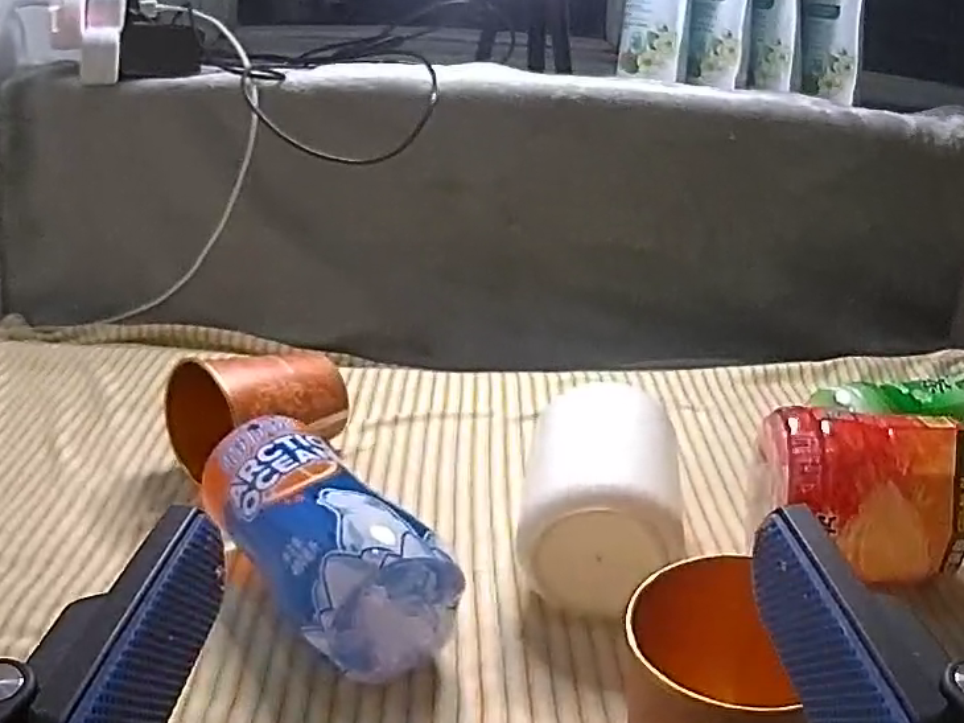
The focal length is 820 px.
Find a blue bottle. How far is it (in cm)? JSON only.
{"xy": [334, 557], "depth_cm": 27.3}
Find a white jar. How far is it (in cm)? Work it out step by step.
Position in the image: (598, 497)
Endpoints: (522, 500), (682, 500)
Apparent size = 682 − 522 = 160 px
Physical size ≈ 6.6 cm
Depth = focal length × physical size / apparent size = 820 × 6.6 / 160 = 33.8 cm
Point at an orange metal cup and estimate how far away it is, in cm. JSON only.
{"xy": [711, 709], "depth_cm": 18.3}
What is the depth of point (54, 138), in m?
0.564
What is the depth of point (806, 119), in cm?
59.6
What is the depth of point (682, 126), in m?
0.593
